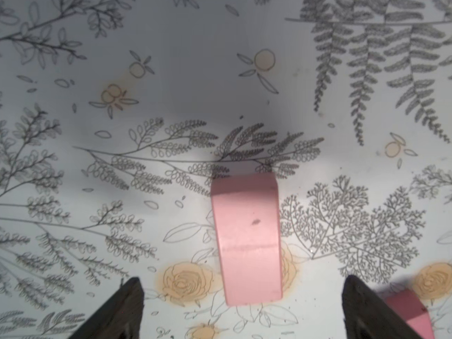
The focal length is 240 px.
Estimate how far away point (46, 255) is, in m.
0.12
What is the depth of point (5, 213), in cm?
11.1
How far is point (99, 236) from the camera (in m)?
0.12
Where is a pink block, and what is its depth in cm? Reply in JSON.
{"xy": [244, 197], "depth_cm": 9.9}
